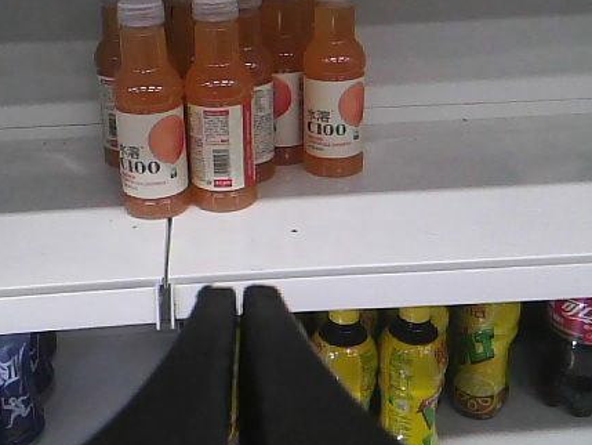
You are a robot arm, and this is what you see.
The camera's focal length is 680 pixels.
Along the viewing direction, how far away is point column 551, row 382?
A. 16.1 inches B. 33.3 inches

B. 33.3 inches

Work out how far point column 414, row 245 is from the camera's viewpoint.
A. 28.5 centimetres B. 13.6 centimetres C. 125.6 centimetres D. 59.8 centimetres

D. 59.8 centimetres

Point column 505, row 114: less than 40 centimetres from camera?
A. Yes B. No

B. No

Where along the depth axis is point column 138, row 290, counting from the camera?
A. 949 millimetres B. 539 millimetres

B. 539 millimetres

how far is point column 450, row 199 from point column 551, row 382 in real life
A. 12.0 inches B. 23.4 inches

A. 12.0 inches

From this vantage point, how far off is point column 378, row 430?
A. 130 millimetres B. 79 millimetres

B. 79 millimetres

